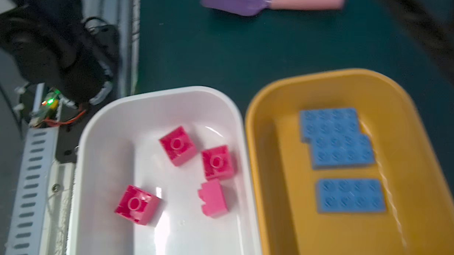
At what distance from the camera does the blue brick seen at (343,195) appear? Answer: 25.8 cm
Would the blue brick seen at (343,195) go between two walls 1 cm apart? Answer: nope
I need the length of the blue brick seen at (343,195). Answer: 6.8 cm
